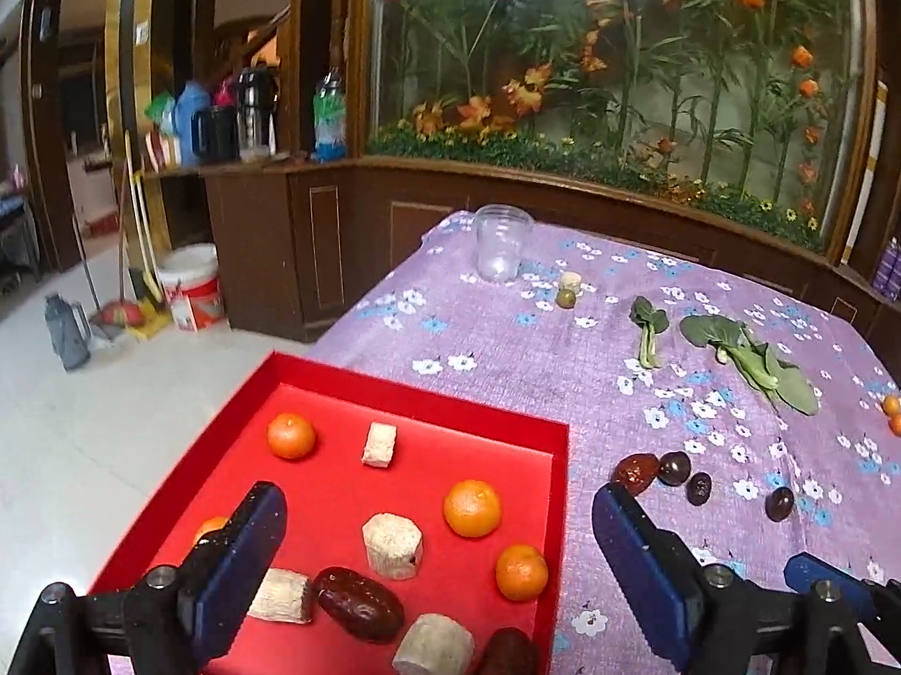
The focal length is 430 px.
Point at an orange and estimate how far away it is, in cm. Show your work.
Location: (471, 507)
Edge pixels: (443, 509), (500, 509)
Apparent span = 500 - 443 = 57 px
Actual span: about 3.4 cm
Distance = focal length * actual span / apparent span = 430 * 3.4 / 57 = 25.6 cm
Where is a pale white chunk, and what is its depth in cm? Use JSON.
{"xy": [432, 658], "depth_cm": 16.0}
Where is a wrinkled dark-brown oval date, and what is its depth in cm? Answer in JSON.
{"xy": [355, 601], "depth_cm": 18.6}
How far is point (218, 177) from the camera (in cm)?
133.9
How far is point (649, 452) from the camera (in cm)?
29.7
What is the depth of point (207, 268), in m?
1.596
